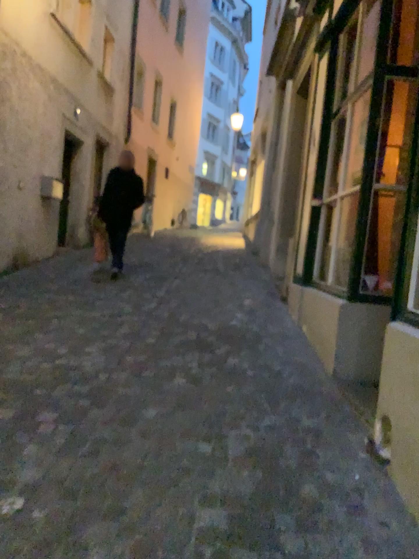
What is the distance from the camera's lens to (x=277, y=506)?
186cm

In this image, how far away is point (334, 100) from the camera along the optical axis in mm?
4188

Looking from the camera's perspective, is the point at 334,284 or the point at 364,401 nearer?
the point at 364,401

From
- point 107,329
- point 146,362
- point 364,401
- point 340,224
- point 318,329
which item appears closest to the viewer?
point 364,401

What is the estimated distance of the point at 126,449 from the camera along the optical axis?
2221mm

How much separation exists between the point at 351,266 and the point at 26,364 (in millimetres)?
2415

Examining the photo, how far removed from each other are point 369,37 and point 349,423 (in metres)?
2.96

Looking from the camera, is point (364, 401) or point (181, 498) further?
point (364, 401)

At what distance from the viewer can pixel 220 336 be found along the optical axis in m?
4.03

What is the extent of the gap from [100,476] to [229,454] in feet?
1.96

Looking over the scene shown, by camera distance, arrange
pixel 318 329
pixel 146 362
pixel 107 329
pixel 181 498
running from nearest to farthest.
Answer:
pixel 181 498, pixel 146 362, pixel 318 329, pixel 107 329

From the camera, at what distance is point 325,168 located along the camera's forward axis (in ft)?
14.2

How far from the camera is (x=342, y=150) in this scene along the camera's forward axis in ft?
13.8

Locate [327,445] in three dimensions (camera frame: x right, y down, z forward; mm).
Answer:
(591, 857, 2340)

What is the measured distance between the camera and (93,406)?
265 centimetres

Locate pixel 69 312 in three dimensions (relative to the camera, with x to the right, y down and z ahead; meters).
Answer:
(-1.31, 0.37, 4.45)

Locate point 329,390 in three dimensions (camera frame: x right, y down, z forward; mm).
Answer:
(783, 761, 3045)

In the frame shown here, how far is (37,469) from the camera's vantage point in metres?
2.03

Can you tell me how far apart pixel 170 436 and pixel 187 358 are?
3.80ft

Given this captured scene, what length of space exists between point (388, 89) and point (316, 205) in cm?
123

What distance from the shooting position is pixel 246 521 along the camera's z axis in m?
1.76

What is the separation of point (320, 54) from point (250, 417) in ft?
11.7

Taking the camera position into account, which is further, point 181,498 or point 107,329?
point 107,329
